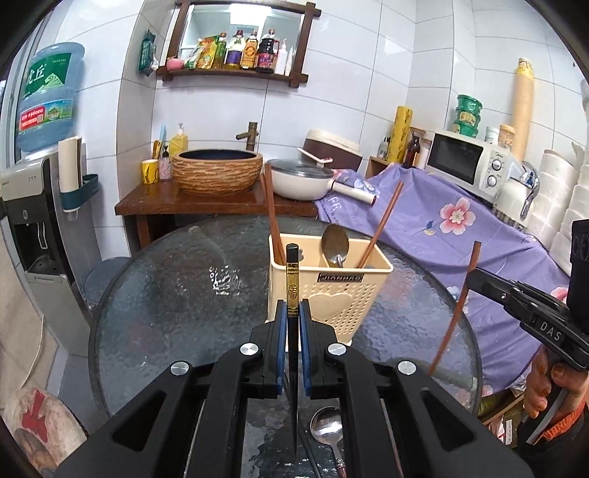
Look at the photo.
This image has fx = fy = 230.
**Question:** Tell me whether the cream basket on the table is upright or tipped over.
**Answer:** The cream basket is standing upright.

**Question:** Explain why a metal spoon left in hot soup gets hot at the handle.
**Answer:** Metal conducts heat well, so heat travels from the soup along the spoon to its handle.

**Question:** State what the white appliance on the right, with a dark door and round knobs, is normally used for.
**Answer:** Heating food

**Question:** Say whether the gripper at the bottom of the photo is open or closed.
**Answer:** The gripper is closed around a thin black stick.

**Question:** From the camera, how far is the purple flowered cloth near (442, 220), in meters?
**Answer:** The camera is 0.786 m from the purple flowered cloth near (442, 220).

